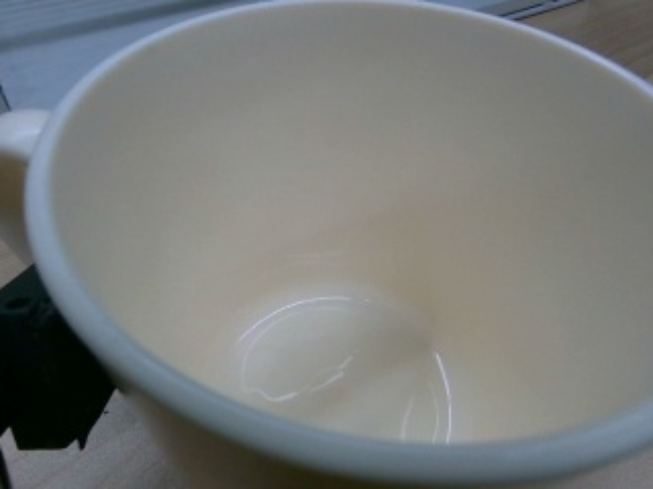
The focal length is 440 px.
[request] Compute the depth of the surface at column 384, row 412 in camera coordinates.
[reply] 4.4 inches.
[request] For this photo, is the surface at column 352, row 379 or the surface at column 39, row 49 closer to the camera?
[reply] The surface at column 352, row 379.
[request] Tell me the distance from the viewpoint to the surface at column 70, row 465.
[reply] 4.3 inches.
[request] Which of the surface at column 551, row 31 and the surface at column 229, row 365 is at the front, depth-wise?
[reply] The surface at column 229, row 365.
[request] What's the camera depth reading for the surface at column 109, row 469?
[reply] 4.3 inches.
[request] How far is the surface at column 551, row 31 away from the surface at column 70, row 465?
[reply] 13.8 inches.
[request] how far is it the surface at column 352, row 379 to the surface at column 229, row 365
[reply] 1.3 inches.
